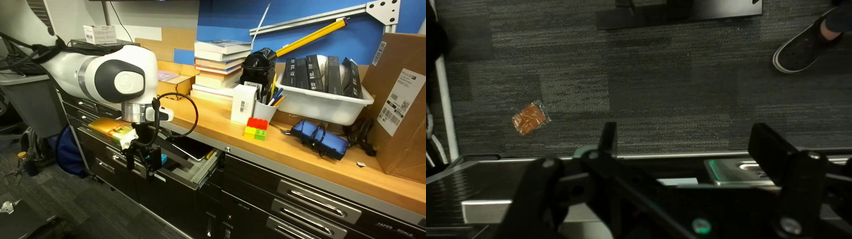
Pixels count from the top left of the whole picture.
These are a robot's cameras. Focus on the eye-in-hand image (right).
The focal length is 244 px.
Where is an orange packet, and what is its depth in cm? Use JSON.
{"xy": [529, 118], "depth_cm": 115.7}
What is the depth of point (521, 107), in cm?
115.5
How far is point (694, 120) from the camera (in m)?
1.07
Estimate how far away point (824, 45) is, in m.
0.95
